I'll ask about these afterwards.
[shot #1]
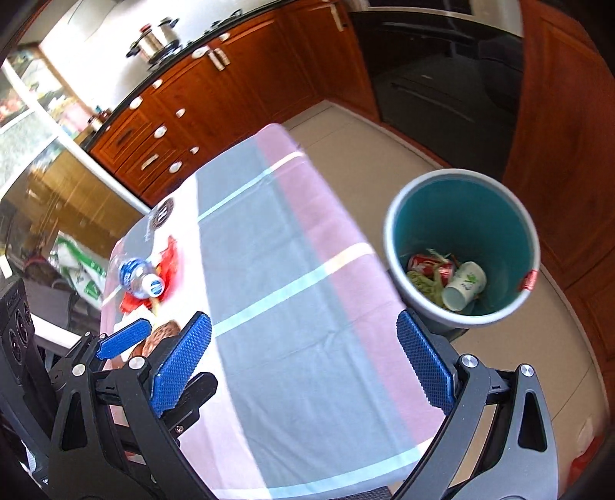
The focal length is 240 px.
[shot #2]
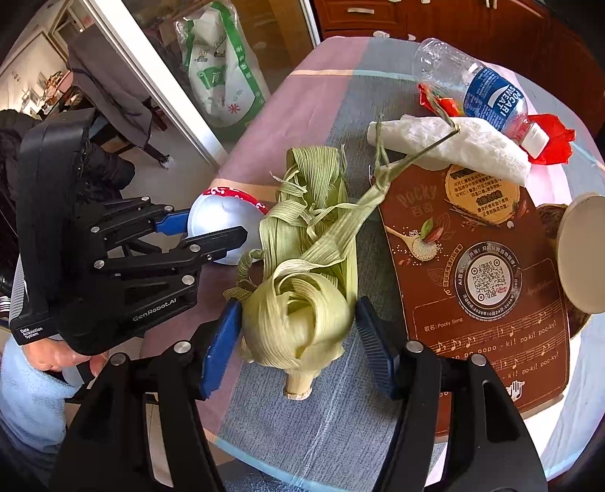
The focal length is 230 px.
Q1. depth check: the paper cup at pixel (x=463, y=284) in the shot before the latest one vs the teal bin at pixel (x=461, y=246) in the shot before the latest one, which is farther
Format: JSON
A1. {"estimate": "teal bin"}

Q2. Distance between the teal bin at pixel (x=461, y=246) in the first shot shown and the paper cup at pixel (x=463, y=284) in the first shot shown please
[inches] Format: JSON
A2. {"estimate_in": 4.2}

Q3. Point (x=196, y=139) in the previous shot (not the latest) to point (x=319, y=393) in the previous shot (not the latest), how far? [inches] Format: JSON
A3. {"estimate_in": 50.7}

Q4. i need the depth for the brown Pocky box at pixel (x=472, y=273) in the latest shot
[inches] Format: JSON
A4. {"estimate_in": 3.9}

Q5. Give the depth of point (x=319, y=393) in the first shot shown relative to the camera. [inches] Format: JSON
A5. {"estimate_in": 7.4}

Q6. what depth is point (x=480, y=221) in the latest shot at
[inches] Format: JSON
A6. {"estimate_in": 4.0}

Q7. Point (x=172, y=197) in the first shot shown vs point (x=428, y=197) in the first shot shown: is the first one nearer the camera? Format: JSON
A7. {"estimate": false}

